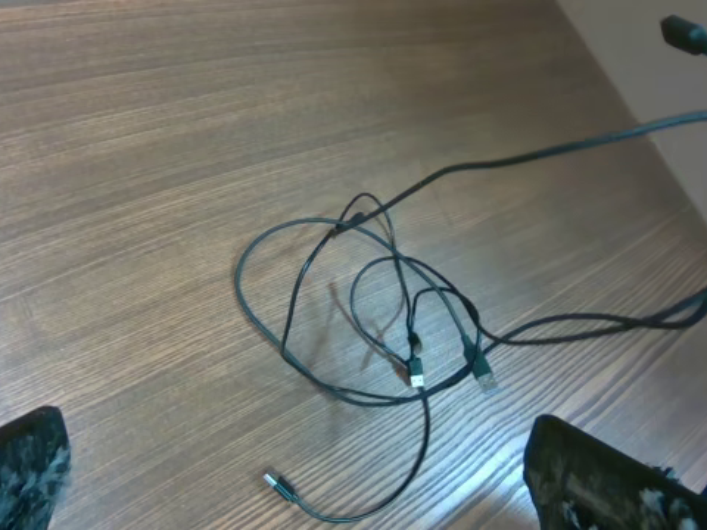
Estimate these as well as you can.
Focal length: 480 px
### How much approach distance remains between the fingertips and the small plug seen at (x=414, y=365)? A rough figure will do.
32 centimeters.

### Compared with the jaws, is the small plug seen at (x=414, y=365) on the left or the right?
Right.

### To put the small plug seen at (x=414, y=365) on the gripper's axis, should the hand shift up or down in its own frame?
Down.

